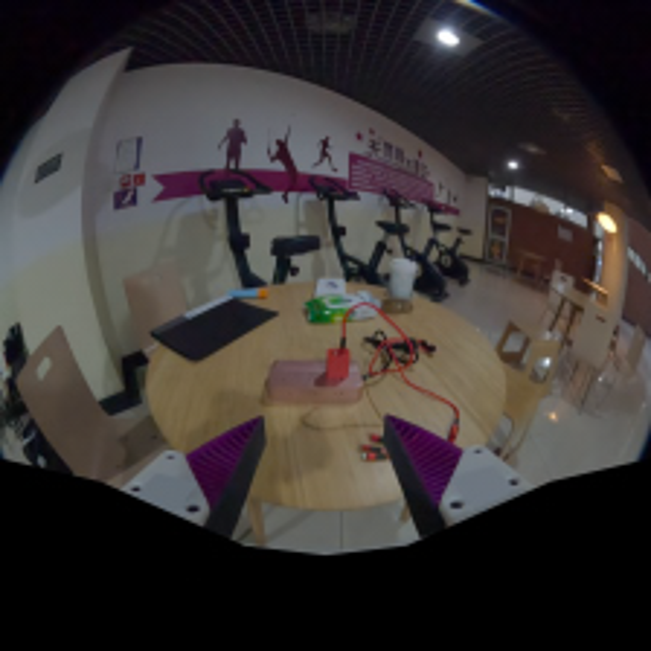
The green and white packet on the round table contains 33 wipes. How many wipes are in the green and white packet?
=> 33 wipes
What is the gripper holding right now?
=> The gripper isn't holding anything; its jaws are open and empty.
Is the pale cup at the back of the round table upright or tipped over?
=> Upright
In terms of distance to the camera, which is greater: the dark flat mat at column 210, row 326 or the surface at column 318, row 140?
=> the surface at column 318, row 140
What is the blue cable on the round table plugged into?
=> The cable isn't blue; it's red, and it runs to a red block on the pink box-like object.
